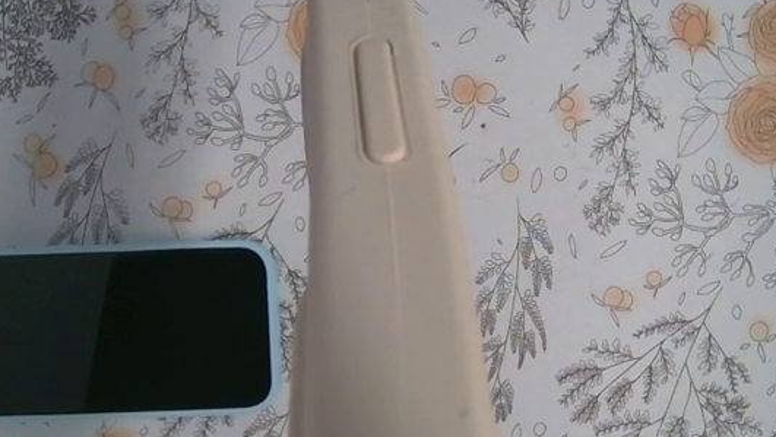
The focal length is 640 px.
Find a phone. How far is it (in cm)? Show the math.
Position in the image: (110, 329)
Opposite edges: (100, 248), (106, 413)
Apparent size = sqrt((106 - 100)**2 + (413 - 248)**2) = 165 px
Real size ~ 7.2 cm
Depth = focal length * real size / apparent size = 640 * 7.2 / 165 = 27.9 cm
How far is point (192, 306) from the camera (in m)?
0.273
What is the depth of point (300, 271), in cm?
28.6
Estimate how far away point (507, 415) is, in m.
0.289
